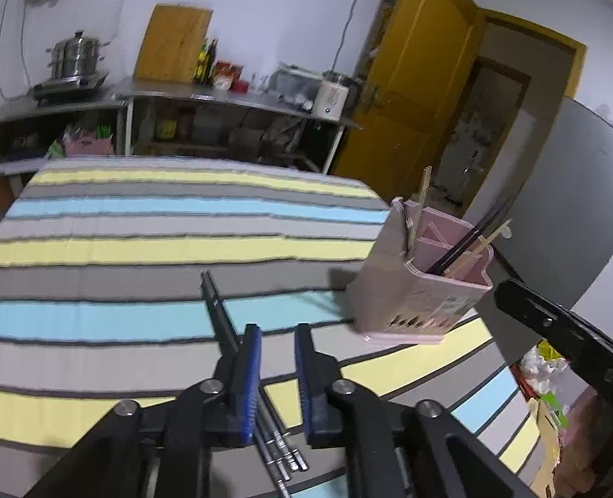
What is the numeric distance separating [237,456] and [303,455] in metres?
0.055

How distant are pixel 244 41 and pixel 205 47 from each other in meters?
0.220

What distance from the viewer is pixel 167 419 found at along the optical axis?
0.058 m

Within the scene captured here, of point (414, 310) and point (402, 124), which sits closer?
point (414, 310)

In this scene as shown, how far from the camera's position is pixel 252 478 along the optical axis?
16.0 centimetres

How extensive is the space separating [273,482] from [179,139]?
1.526 meters

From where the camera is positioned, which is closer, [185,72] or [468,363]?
[468,363]

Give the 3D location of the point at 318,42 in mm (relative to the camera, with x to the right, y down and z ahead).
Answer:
(104, -1233, 1351)

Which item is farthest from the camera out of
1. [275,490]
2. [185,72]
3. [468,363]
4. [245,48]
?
[245,48]

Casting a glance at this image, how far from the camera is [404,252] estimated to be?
0.882ft

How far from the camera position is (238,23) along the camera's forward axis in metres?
1.106

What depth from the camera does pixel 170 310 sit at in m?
0.254

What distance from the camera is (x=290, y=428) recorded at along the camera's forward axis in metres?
0.205

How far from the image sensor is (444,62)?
4.421 feet

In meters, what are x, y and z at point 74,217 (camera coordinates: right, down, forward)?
(-0.317, -0.047, 0.289)

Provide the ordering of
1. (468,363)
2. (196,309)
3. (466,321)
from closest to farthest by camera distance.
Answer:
1. (196,309)
2. (468,363)
3. (466,321)

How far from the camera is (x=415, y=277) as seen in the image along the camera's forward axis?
0.845ft

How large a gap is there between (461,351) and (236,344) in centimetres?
31.3

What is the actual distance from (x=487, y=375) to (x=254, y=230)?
0.414 metres

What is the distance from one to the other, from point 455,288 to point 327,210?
0.303 metres

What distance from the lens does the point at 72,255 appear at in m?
0.248

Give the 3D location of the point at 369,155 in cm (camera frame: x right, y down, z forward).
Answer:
(39.8, -57.7, 164.2)
